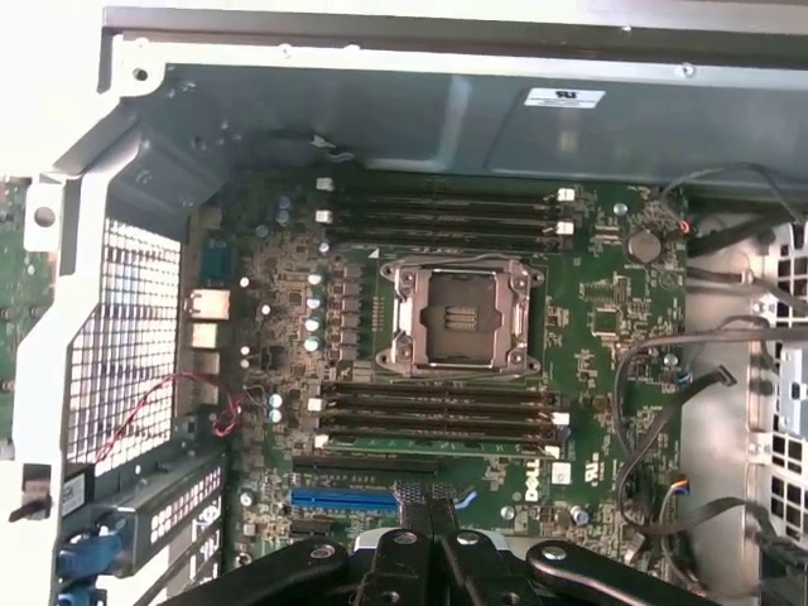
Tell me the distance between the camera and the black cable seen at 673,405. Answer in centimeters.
29.0 centimeters

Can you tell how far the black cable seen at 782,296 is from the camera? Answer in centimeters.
31.3 centimeters

